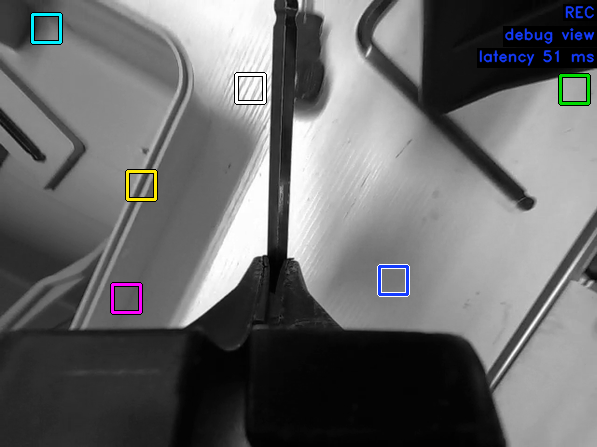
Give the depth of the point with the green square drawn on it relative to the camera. 9.9 inches.
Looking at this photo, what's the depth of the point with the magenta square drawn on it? Maybe 10.7 inches.
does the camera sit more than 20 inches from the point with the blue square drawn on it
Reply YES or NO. NO
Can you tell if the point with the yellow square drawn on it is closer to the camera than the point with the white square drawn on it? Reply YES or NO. YES
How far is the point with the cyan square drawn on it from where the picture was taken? The camera is 9.9 inches from the point with the cyan square drawn on it.
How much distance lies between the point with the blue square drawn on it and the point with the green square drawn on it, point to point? Close to 7.2 inches.
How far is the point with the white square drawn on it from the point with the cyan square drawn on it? About 5.8 inches.
